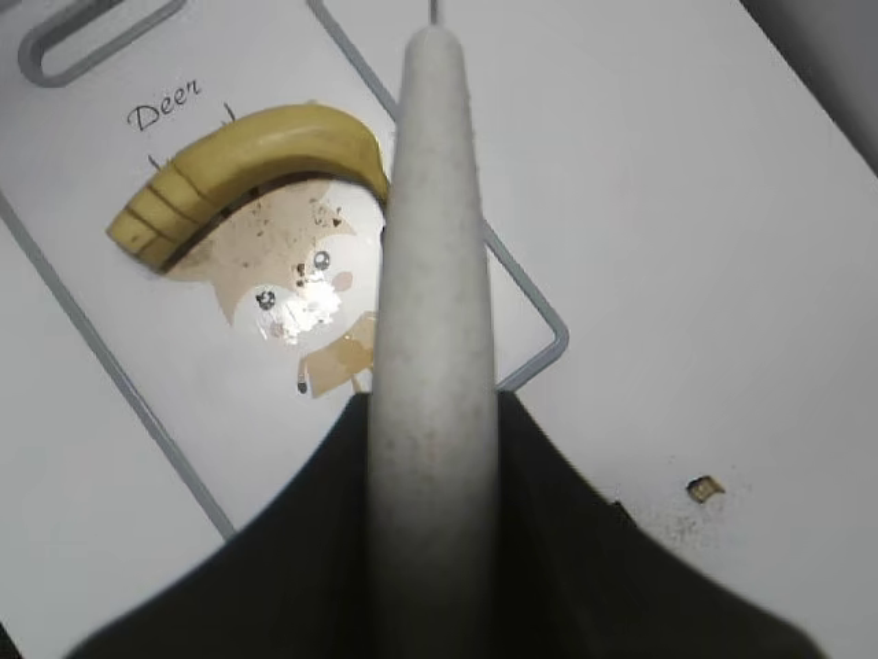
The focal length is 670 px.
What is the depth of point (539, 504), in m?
0.082
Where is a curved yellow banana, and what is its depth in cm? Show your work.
Pixel: (312, 137)
Opposite edges: (113, 219), (376, 141)
Apparent size = √((376 − 113)² + (219 − 141)²) = 274 px
Real size ≈ 15.0 cm
Distance = focal length × real size ÷ apparent size = 670 × 15.0 ÷ 274 = 36.7 cm
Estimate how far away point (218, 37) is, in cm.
40.6
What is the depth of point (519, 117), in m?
0.405
